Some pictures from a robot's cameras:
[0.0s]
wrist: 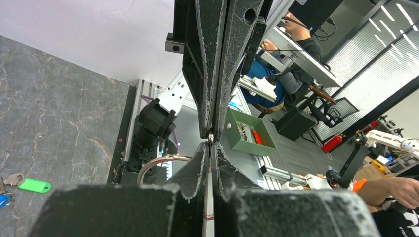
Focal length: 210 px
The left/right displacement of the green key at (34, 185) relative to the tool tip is 32.0 cm to the left.
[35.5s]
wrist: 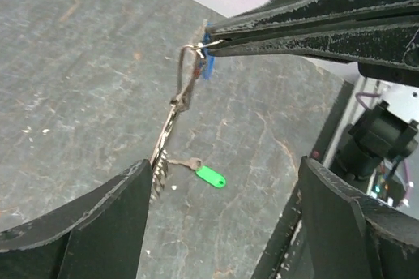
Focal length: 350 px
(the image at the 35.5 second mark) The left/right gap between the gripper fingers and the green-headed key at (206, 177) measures 3.3 cm to the left.
